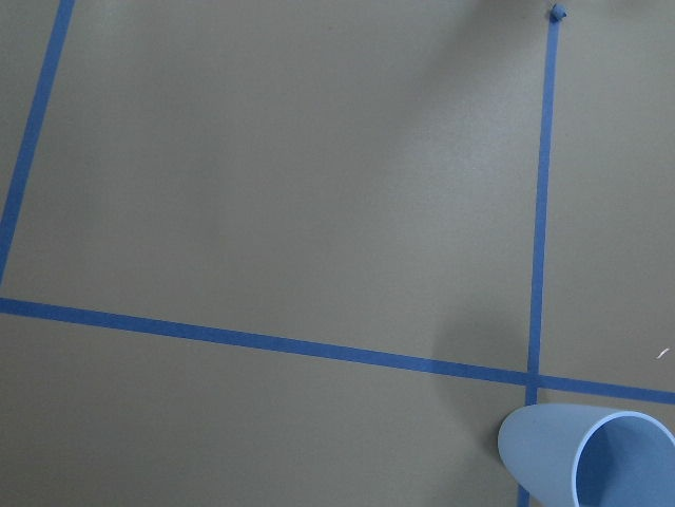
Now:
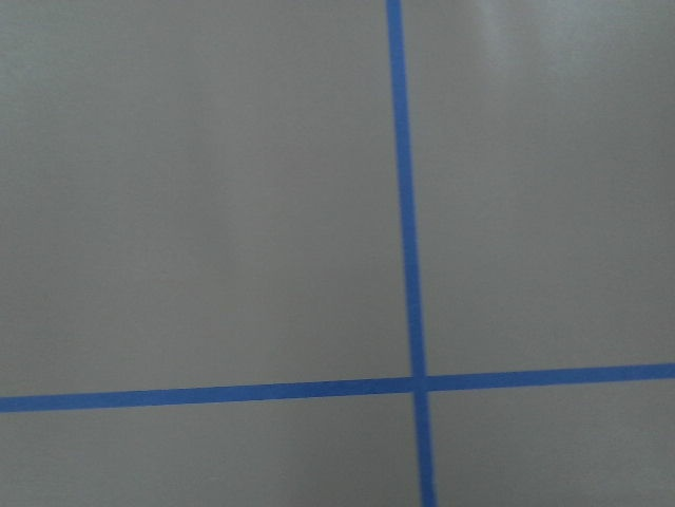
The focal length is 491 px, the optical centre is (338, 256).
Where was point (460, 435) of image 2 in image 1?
[19, 361]
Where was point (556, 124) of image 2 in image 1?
[192, 104]
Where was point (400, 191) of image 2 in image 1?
[28, 125]
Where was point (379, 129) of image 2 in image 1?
[25, 67]
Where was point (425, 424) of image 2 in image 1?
out of view
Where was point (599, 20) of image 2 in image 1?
[253, 31]
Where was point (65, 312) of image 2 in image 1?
out of view
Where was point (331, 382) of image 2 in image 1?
out of view
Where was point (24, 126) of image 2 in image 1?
out of view
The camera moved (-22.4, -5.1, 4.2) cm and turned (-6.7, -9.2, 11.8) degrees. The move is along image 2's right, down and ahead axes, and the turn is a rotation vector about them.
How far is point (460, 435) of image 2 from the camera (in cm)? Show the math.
Same point in image 1: (19, 361)
Lens distortion: small
With the camera's turn undone = (19, 361) rotated by (6.7, 9.2, -11.8) degrees = (146, 345)
Parallax in x = 146 - 460 = -314 px
Pixels from centre = 146 - 338 = -192 px
Depth = (focal length × move right - pixels from centre × move ahead) / parallax = (491 × (-22.4) - (-192) × 4.2) / (-314) = (-10998.4 - (-806.4)) / (-314) = -10192 / (-314) = 32.5 cm
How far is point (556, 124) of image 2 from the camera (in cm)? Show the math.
Same point in image 1: (192, 104)
Lens distortion: small
With the camera's turn undone = (192, 104) rotated by (6.7, 9.2, -11.8) degrees = (237, 72)
Parallax in x = 237 - 556 = -319 px
Pixels from centre = 237 - 338 = -101 px
Depth = (focal length × move right - pixels from centre × move ahead) / parallax = (491 × (-22.4) - (-101) × 4.2) / (-319) = (-10998.4 - (-424.2)) / (-319) = -10574.2 / (-319) = 33.1 cm
